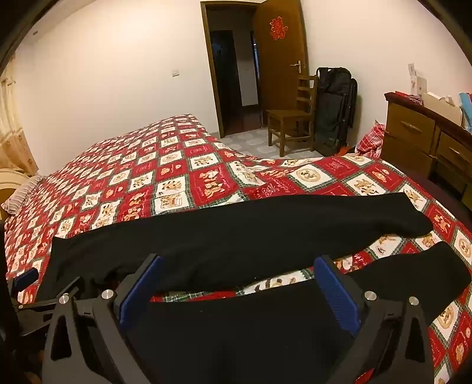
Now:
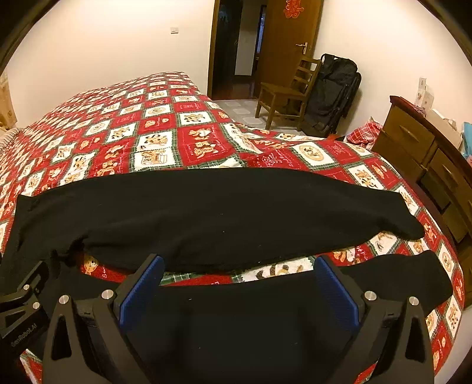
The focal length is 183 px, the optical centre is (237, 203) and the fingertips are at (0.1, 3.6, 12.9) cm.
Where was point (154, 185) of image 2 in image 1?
[172, 225]
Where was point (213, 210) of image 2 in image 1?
[219, 240]
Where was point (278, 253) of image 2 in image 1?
[273, 269]
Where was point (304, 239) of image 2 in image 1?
[299, 253]
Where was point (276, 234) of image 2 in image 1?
[272, 253]
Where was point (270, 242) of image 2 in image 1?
[266, 261]
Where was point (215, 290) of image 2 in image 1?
[223, 302]
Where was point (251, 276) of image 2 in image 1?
[251, 289]
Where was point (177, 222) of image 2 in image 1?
[191, 252]
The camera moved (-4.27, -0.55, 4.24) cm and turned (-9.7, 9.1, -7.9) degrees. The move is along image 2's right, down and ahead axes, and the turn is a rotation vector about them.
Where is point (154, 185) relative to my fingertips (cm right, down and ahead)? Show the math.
Same point in image 1: (172, 225)
Lens distortion: too large to triangulate
Estimated depth ≈ 24.5 cm
Right of the camera ≈ -12.1 cm
Down from the camera ≈ -2.5 cm
From the fingertips = (right, down, depth) − fingertips = (-12.1, -2.5, 24.5) − (0.1, 3.6, 12.9) = (-12.2, -6.1, 11.6) cm
Between the fingers? no
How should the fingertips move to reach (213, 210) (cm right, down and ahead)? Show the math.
Same point in image 1: (219, 240)
Lens distortion: small
Corrected for the turn = (219, 240) rotated by (9.7, -9.1, 7.9) degrees = (187, 204)
Parallax in x = 187 − 213 = -26 px
Pixels from centre = 187 − 237 = -50 px
Depth = (focal length × move right − pixels from centre × move ahead) / parallax = (183 × (-4.27) − (-50) × 4.24) / (-26) = (-781.41 − (-212)) / (-26) = -569.41 / (-26) = 21.9 cm
Right of the camera = (x − centre x) × depth / focal length = (213 − 237) × 21.9 / 183 = -2.9 cm
Down from the camera = (y − centre y) × depth / focal length = (210 − 203) × 21.9 / 183 = 0.8 cm
From the fingertips = (right, down, depth) − fingertips = (-2.9, 0.8, 21.9) − (0.1, 3.6, 12.9) = (-3.0, -2.8, 9.0) cm
Between the fingers? no
